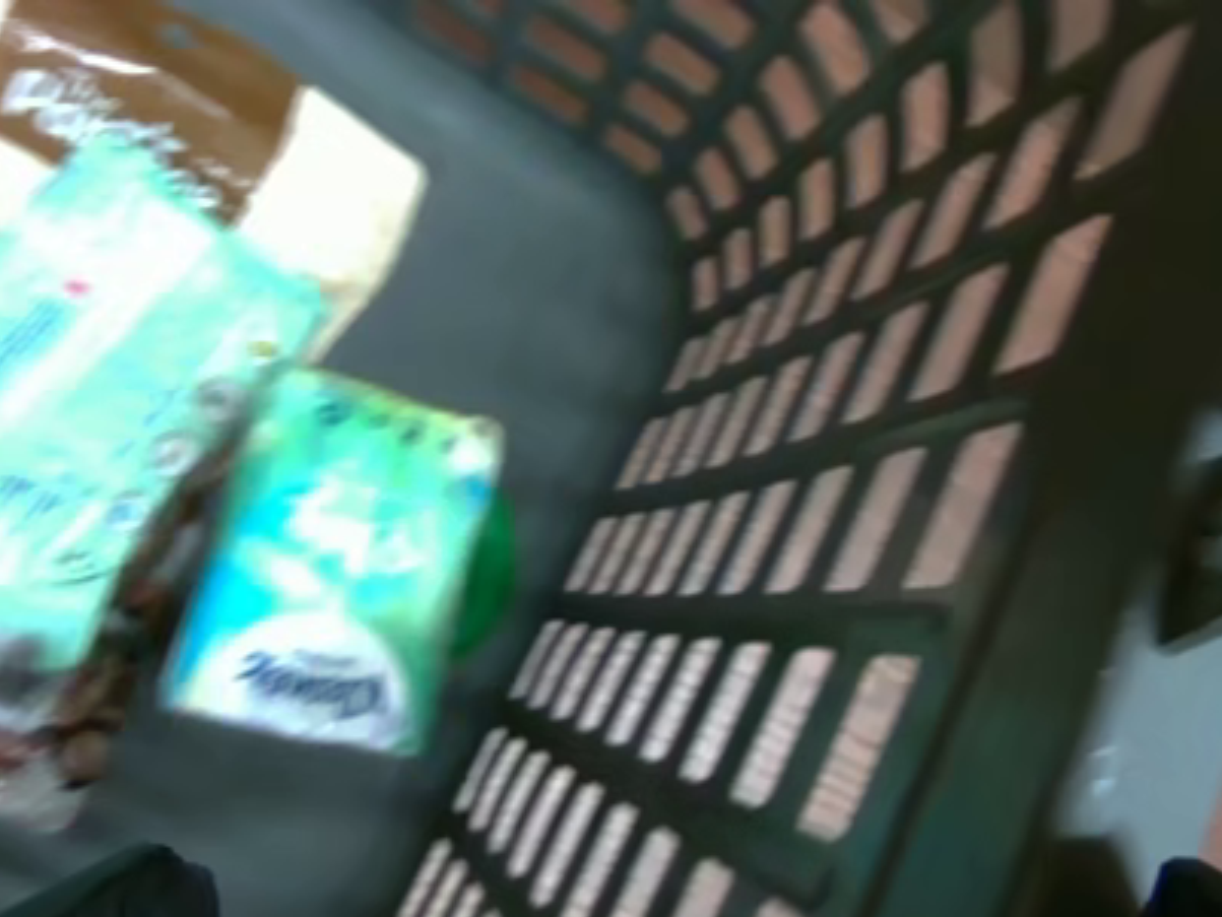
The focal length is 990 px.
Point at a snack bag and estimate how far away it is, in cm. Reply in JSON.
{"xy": [312, 644], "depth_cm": 20.1}
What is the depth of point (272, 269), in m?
0.28
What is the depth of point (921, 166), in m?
0.22
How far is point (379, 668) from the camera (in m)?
0.20
